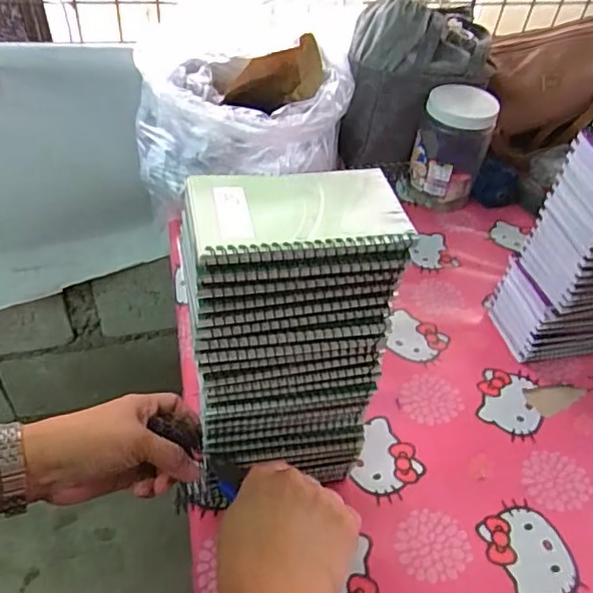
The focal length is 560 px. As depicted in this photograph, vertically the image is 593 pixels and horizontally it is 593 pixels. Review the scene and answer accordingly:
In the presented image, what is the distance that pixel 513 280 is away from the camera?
0.643 metres

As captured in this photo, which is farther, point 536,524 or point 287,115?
point 287,115

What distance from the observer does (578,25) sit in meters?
0.846

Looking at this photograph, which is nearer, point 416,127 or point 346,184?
point 346,184

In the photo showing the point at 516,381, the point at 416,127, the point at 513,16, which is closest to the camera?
the point at 516,381

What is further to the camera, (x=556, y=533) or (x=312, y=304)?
(x=556, y=533)

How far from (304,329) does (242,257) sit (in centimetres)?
7.4

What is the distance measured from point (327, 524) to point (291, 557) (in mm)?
31

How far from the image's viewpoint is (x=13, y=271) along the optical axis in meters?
0.939

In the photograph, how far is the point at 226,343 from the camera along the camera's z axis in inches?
14.12

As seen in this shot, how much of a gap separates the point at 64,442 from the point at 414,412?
0.346 m

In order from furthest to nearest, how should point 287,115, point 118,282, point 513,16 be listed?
point 118,282
point 513,16
point 287,115

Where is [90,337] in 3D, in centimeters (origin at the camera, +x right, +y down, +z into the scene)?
(-41.3, 8.1, 111.7)

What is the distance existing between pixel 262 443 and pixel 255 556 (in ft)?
0.420

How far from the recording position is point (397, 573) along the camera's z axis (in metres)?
0.469

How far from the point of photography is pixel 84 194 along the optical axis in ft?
3.025

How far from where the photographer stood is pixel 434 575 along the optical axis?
18.57 inches

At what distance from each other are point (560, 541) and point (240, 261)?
0.403 meters

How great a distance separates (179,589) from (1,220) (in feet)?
2.525

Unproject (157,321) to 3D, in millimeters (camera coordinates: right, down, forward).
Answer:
(-280, 50, 1126)

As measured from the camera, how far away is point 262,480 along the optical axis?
36.8 centimetres

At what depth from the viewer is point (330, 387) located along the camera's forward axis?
0.415 meters

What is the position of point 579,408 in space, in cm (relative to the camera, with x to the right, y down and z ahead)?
(30.7, 12.1, 60.4)
